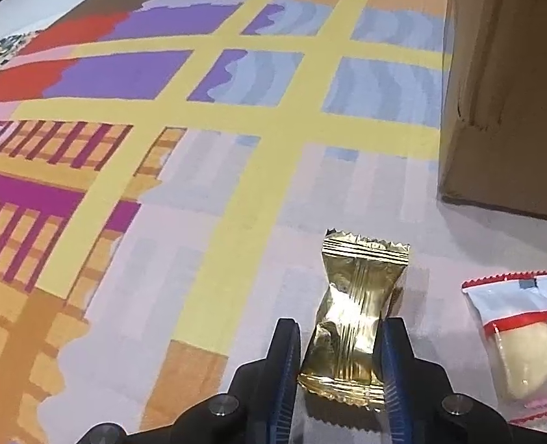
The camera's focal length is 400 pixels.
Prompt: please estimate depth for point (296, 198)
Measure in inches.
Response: 7.1 in

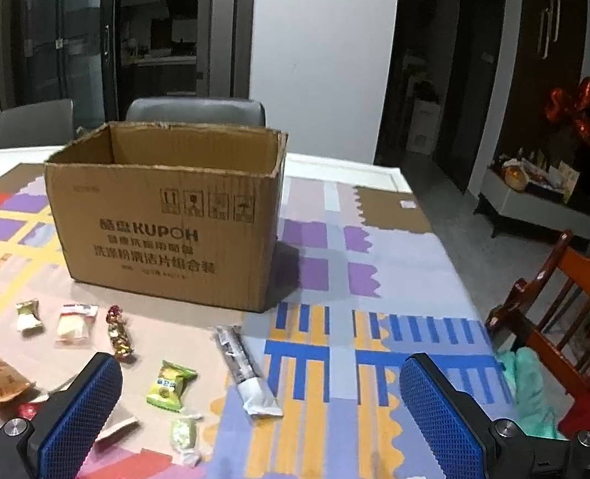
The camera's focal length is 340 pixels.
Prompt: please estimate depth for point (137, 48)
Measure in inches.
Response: 123.2 in

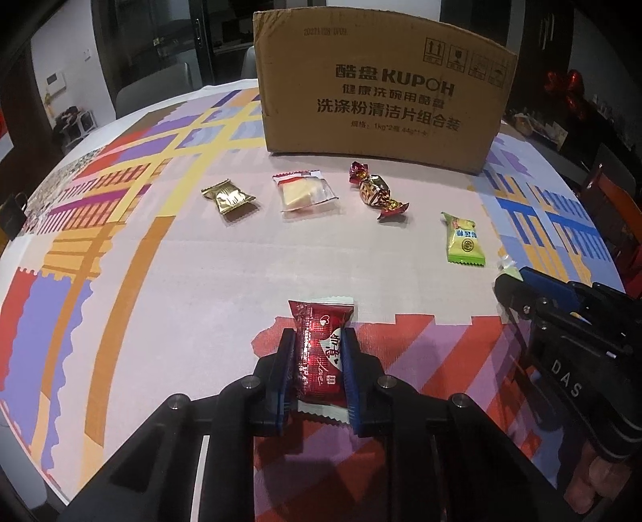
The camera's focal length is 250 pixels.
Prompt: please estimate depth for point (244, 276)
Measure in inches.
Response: 5.9 in

